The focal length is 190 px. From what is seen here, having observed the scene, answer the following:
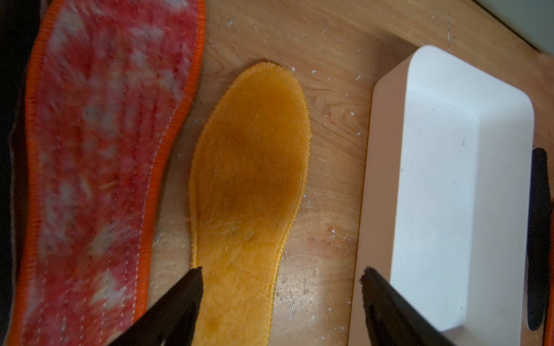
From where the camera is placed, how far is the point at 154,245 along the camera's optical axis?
120 mm

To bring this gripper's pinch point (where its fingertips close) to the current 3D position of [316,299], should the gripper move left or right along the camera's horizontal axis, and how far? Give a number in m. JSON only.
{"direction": "right", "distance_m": 0.030}

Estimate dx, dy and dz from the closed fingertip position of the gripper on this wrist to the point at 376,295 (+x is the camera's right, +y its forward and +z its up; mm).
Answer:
(40, -15, 1)

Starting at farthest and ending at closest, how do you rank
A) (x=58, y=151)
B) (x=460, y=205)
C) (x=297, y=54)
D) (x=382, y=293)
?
(x=460, y=205)
(x=297, y=54)
(x=58, y=151)
(x=382, y=293)

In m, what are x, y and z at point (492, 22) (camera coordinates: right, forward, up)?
(0.270, 0.244, 0.172)

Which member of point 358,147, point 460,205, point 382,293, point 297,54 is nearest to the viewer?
point 382,293

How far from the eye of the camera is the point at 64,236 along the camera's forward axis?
0.337 feet

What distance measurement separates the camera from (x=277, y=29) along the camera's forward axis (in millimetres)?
146

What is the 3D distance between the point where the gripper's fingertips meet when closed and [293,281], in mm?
68

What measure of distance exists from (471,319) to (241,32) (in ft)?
1.201

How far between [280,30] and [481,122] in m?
0.257

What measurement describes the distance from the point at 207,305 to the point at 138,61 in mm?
149

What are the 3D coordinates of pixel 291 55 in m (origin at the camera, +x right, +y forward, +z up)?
(0.009, 0.150, 0.081)

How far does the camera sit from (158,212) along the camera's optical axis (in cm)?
12.1

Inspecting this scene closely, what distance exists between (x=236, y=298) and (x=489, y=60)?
14.86 inches

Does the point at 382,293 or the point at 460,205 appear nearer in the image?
the point at 382,293

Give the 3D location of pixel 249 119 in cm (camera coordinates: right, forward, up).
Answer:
(-2.1, 13.6, 3.1)

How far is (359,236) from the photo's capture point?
172 mm

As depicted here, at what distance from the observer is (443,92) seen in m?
0.199

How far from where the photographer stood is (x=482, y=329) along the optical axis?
0.705 ft

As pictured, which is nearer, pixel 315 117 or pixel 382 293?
pixel 382 293

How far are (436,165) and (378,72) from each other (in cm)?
11.4

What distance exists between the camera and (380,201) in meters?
0.151

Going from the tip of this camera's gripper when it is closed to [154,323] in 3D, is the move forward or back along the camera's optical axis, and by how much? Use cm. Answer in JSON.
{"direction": "back", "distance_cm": 3.3}

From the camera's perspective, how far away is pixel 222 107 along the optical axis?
131 mm

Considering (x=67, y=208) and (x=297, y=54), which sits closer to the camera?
(x=67, y=208)

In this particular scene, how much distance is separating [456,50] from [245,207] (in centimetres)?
28.4
